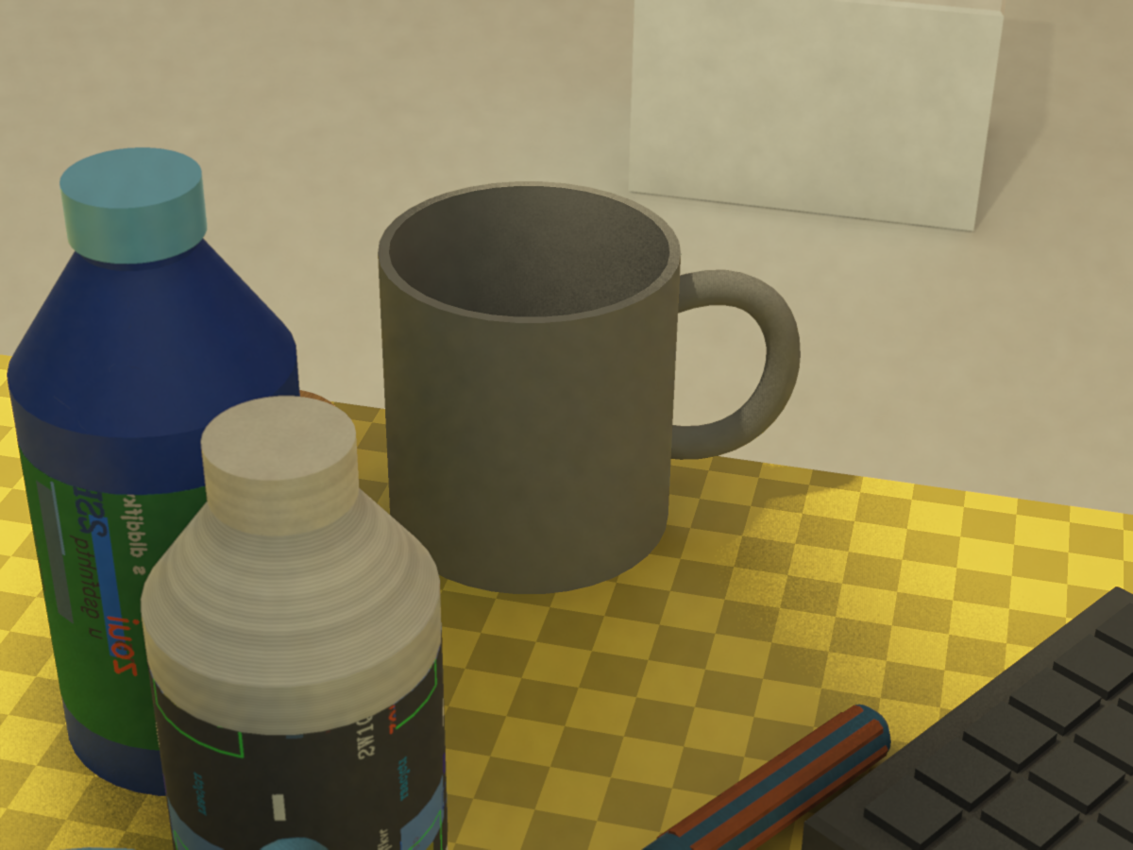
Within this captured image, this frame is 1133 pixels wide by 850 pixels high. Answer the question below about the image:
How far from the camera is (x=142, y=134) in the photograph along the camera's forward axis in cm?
223.5

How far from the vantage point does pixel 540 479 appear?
515mm

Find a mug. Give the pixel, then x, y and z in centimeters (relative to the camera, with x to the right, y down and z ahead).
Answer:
[549,399], at (-0.5, -0.7, 50.2)

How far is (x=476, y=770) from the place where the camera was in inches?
18.77

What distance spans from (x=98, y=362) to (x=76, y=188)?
0.037 meters

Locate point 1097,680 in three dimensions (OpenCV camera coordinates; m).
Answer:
(0.133, 0.064, 0.482)

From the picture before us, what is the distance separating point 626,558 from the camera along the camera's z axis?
54.3cm

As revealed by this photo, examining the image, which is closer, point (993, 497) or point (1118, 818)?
point (1118, 818)

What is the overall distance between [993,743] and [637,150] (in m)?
1.668

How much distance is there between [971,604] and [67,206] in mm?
269

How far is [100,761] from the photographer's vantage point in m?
0.469

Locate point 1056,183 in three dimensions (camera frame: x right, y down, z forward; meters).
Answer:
(0.546, -0.269, 2.152)

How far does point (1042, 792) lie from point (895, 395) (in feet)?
4.412

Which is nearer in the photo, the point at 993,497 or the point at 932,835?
the point at 932,835

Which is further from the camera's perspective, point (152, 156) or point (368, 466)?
point (368, 466)

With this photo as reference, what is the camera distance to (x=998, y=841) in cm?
43.5

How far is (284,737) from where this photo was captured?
37.9 cm

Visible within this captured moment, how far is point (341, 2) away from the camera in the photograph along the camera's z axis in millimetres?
2598
